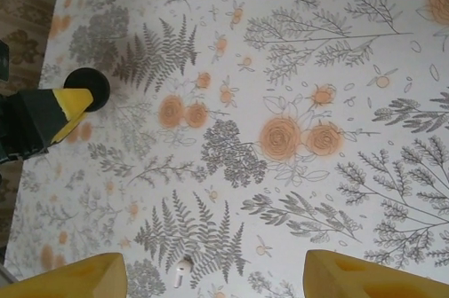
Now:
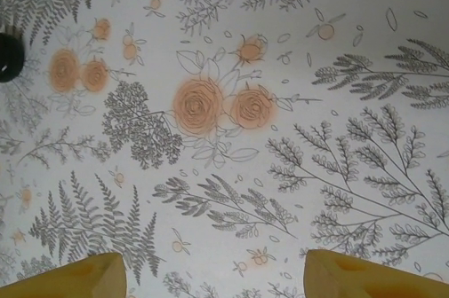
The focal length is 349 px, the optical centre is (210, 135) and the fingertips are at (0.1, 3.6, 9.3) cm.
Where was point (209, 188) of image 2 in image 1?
[288, 202]
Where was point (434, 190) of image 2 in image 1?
out of view
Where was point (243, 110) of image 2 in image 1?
[316, 141]
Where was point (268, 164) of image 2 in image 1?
[337, 183]
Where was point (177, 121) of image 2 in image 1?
[262, 150]
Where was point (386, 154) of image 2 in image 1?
[434, 175]
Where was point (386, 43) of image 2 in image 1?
[431, 90]
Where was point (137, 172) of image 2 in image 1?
[228, 190]
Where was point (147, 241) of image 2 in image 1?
[235, 246]
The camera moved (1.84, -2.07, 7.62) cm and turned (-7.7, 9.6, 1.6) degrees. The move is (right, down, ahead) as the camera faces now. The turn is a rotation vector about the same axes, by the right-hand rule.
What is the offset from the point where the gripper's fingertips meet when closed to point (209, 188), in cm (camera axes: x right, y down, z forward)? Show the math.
Same point in image 1: (288, 202)
Lens distortion: small
Without the rotation = (288, 202) rotated by (7.7, -9.6, -1.6) degrees = (229, 152)
Parallax in y = 152 - 188 = -36 px
Pixels from centre = 152 - 135 = 17 px
Depth = (focal length × move down - pixels from centre × move ahead) / parallax = (349 × (-2.07) - 17 × 7.62) / (-36) = (-722.43 - 129.54) / (-36) = -851.97 / (-36) = 23.7 cm
Right of the camera = (x - centre x) × depth / focal length = (209 - 210) × 23.7 / 349 = -0.1 cm
Down from the camera = (y - centre y) × depth / focal length = (188 - 135) × 23.7 / 349 = 3.6 cm
From the fingertips = (right, down, depth) - fingertips = (-0.1, 3.6, 23.7) - (0.1, 3.6, 9.3) = (-0.2, 0.0, 14.4) cm
If I closed now, would that point be between the fingertips? no
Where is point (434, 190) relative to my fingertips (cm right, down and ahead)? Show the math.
Same point in image 1: out of view, so can't triangulate
Depth ≈ 18.0 cm
Right of the camera ≈ 11.7 cm
Down from the camera ≈ 2.9 cm
From the fingertips = (right, down, depth) - fingertips = (11.7, 2.9, 18.0) - (0.1, 3.6, 9.3) = (11.6, -0.7, 8.7) cm
If I closed now, would that point be between the fingertips? no
